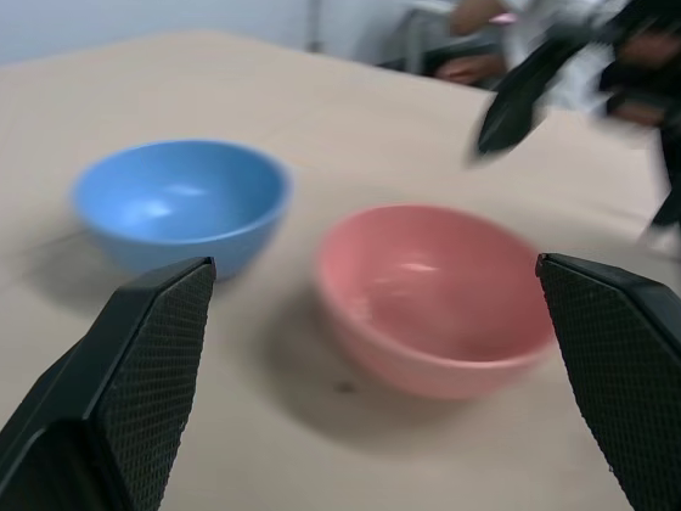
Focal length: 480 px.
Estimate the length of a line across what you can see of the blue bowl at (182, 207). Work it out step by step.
True span ≈ 12.9 cm
Opposite edges: (72, 200), (281, 215)
Span in pixels = √((281 − 72)² + (215 − 200)²) = 210 px
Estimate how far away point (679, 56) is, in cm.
18.5
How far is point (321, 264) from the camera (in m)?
0.252
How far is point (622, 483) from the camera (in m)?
0.073
